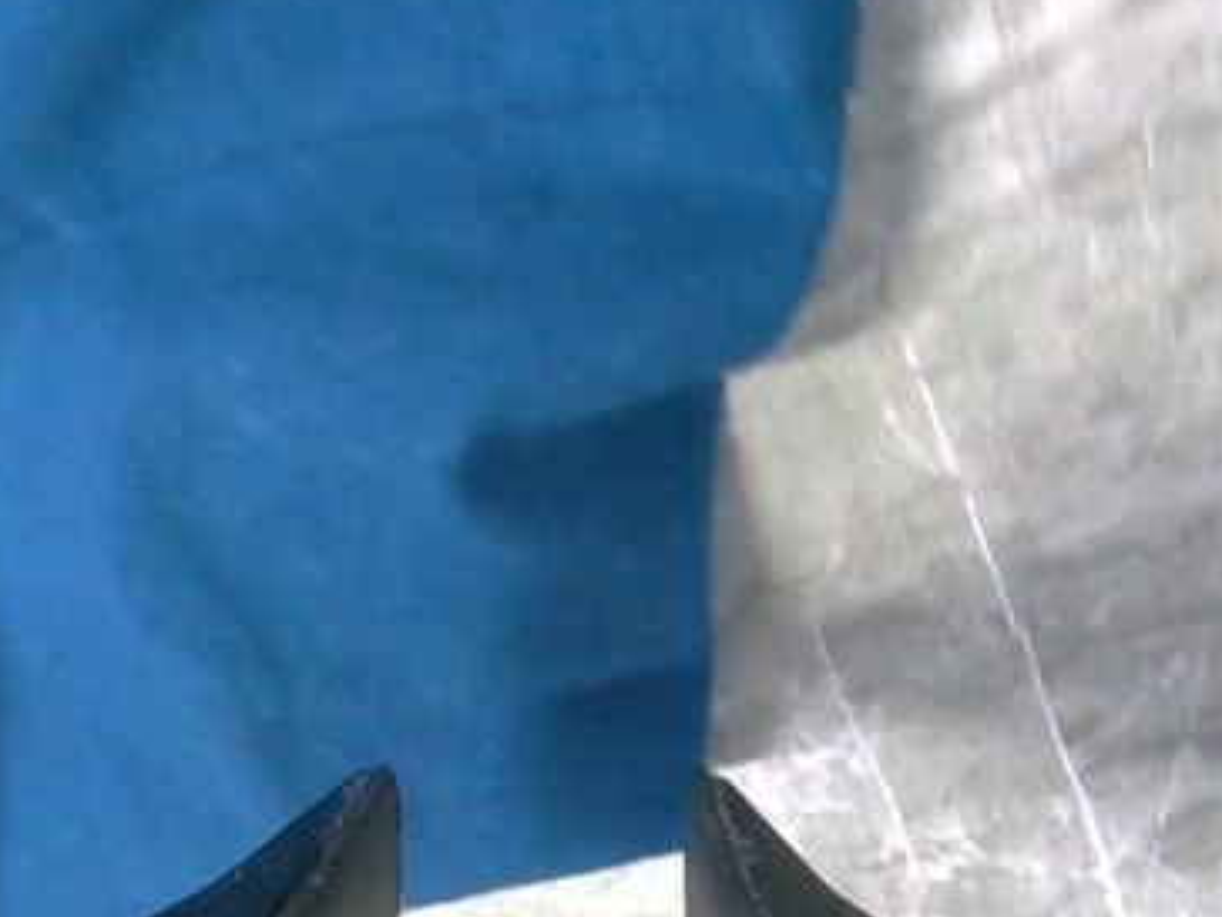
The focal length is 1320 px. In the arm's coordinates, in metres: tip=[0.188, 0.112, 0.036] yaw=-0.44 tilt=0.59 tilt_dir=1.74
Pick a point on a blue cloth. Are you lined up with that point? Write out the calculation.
Blue cloth: pixel (135, 314)
Spot straight below the gripper: (618, 713)
Gap right in the image ≈ -0.061 m
Gap up in the image ≈ 0.050 m
Image right, in the arm's axes = (cos(yaw), sin(yaw)) = (cos(-0.44), sin(-0.44)) = (0.905, -0.426)
Image up, in the arm's axes = (-sin(yaw), cos(yaw)) = (0.426, 0.905)
Move = gap right × image right + gap up × image up = -0.061 × (0.905, -0.426) + 0.050 × (0.426, 0.905) = (-0.034, 0.071) m
New position = tip + move = (0.188, 0.112) + (-0.034, 0.071) = (0.154, 0.183) m
Length of the move = √((-0.034)² + 0.071²) = 0.079 m
Lined up (within 0.02 m)? 0.079 ≥ 0.02, so no
